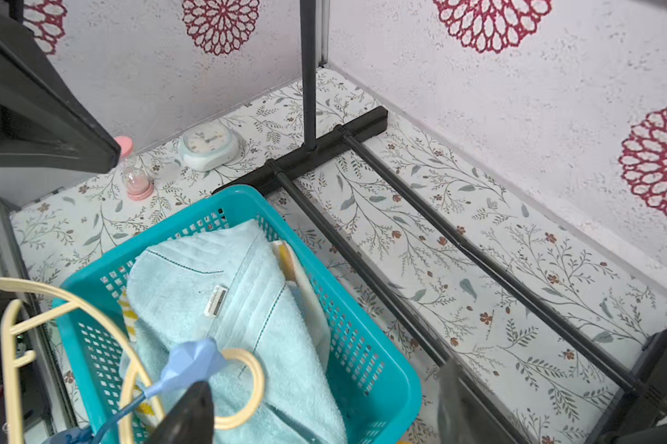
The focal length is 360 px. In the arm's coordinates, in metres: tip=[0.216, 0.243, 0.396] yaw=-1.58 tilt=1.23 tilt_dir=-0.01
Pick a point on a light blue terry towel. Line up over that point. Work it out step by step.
Light blue terry towel: pixel (181, 269)
Going straight down, the gripper lands: below the image
Error right in the image ≈ -0.184 m
Error up in the image ≈ 0.218 m
Image right, in the arm's axes = (cos(yaw), sin(yaw)) = (cos(-1.58), sin(-1.58)) = (-0.009, -1.000)
Image up, in the arm's axes = (-sin(yaw), cos(yaw)) = (1.000, -0.009)
Move = error right × image right + error up × image up = -0.184 × (-0.009, -1.000) + 0.218 × (1.000, -0.009) = (0.220, 0.182) m
Target = tip + move = (0.216, 0.243) + (0.220, 0.182) = (0.436, 0.425) m
Distance to move = √(0.220² + 0.182²) = 0.286 m
Already lined up (within 0.02 m)? 0.286 ≥ 0.02, so no
